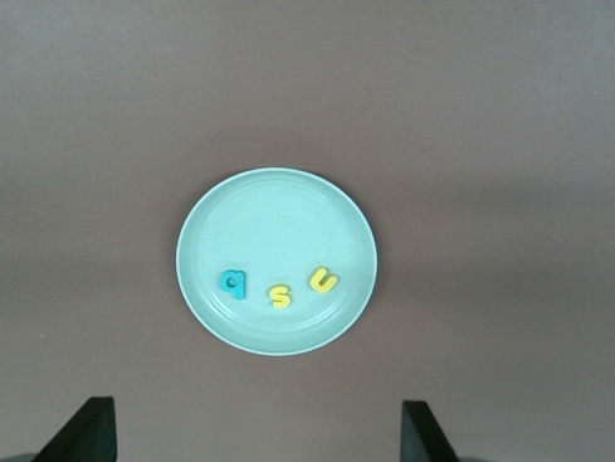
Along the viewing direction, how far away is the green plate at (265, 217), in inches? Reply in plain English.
The green plate at (265, 217) sits 19.3 inches from the camera.

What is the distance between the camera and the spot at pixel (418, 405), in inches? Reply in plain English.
Measured from the camera, the spot at pixel (418, 405) is 5.5 inches away.

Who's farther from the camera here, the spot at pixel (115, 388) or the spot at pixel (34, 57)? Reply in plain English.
Of the spot at pixel (115, 388) and the spot at pixel (34, 57), the one sitting further away is the spot at pixel (115, 388).

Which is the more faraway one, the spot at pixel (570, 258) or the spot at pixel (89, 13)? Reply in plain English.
Ranking the spot at pixel (570, 258) and the spot at pixel (89, 13) by depth, the farther comes out as the spot at pixel (570, 258).

